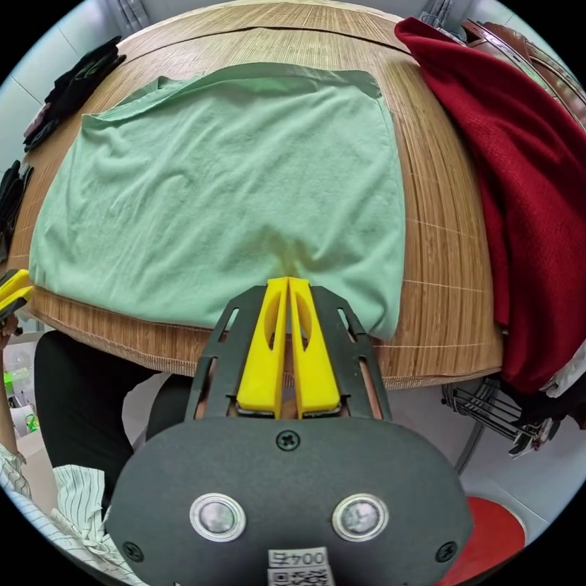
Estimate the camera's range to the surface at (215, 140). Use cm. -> 21.9 cm
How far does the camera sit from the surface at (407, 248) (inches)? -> 9.0 in
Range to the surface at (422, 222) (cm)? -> 23.3 cm
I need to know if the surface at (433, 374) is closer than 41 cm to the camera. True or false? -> True
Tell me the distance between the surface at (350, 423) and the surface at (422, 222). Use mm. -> 285 mm
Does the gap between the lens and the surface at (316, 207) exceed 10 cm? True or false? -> True
